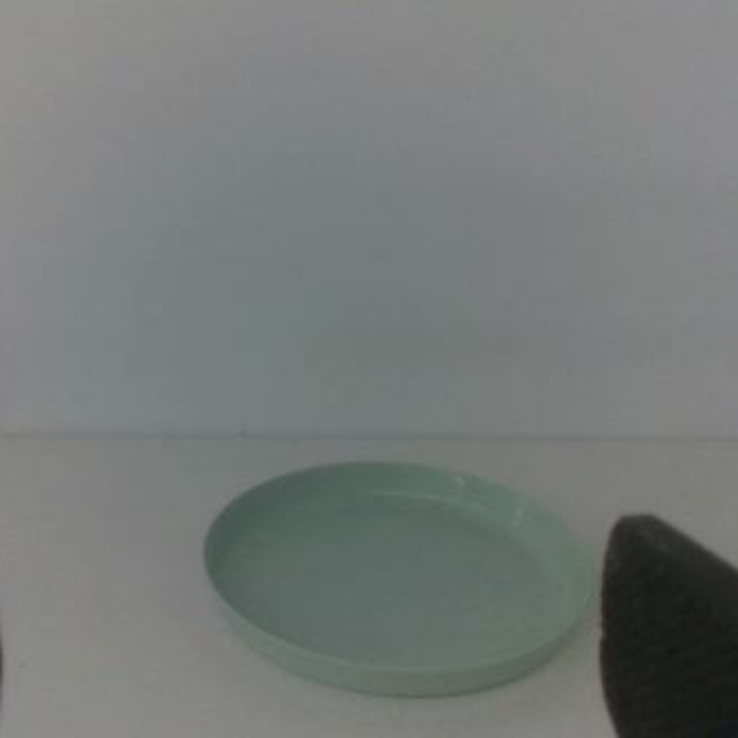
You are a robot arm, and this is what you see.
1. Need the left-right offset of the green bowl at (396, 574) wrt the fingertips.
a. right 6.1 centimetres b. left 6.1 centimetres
a
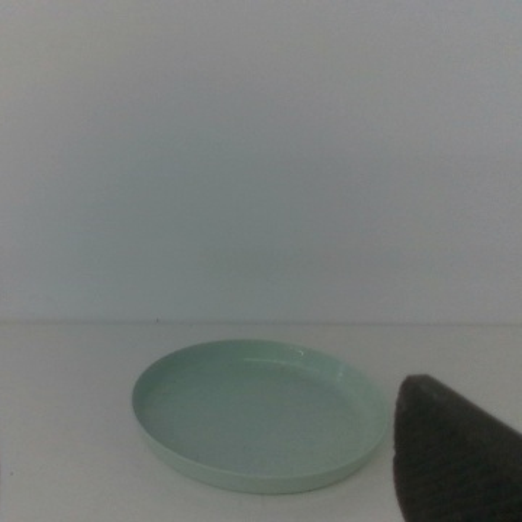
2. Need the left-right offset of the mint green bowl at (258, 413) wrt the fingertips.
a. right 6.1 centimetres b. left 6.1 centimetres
a
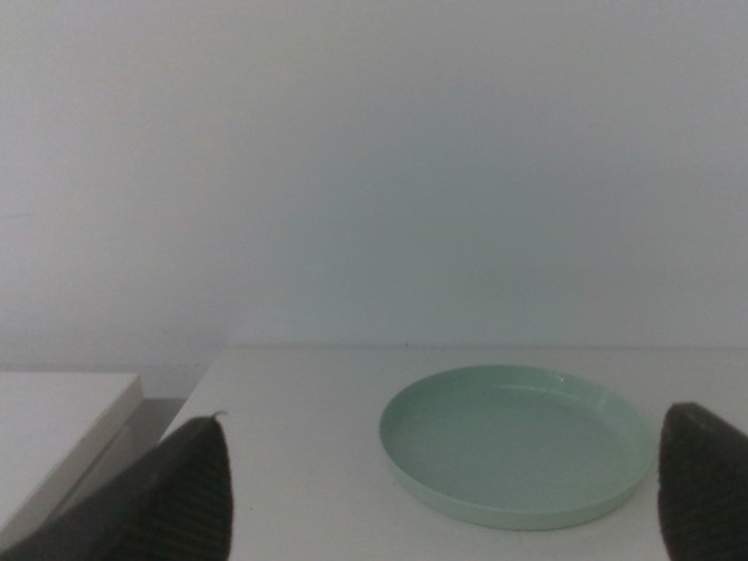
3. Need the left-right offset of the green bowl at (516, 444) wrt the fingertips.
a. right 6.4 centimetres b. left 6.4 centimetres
a
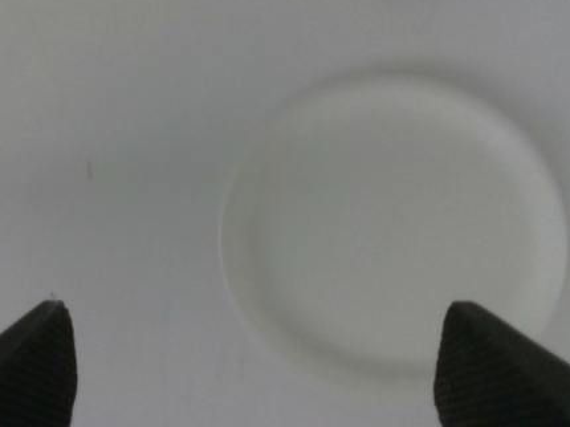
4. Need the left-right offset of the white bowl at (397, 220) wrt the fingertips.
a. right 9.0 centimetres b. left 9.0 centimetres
a
